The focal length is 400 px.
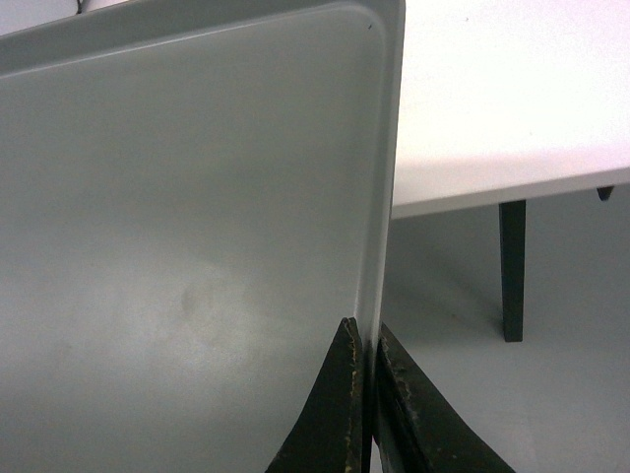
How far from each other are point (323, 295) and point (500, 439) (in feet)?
2.760

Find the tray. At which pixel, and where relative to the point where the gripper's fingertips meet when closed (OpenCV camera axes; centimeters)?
(178, 227), offset (-6.0, -2.8, 3.8)

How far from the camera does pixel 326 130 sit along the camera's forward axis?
139mm

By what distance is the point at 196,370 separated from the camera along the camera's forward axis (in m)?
0.117

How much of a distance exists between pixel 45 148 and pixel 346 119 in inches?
5.77

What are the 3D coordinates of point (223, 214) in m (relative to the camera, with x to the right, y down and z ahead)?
(-0.034, -0.010, 0.136)

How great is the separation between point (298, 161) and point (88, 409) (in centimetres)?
10.6

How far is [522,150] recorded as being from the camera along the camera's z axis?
27.9cm

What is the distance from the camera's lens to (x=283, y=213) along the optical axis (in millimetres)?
130

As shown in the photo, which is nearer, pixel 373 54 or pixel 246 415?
pixel 246 415

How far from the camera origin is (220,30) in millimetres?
176

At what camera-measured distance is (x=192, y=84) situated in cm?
17.1

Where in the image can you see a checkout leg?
(511,267)

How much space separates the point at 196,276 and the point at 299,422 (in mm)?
76

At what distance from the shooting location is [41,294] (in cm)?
14.7

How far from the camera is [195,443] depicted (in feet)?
0.358

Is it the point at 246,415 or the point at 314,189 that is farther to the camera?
the point at 314,189

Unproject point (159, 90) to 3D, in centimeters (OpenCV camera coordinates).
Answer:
(-7.3, -6.9, 17.6)

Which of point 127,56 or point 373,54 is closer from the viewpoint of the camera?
point 373,54
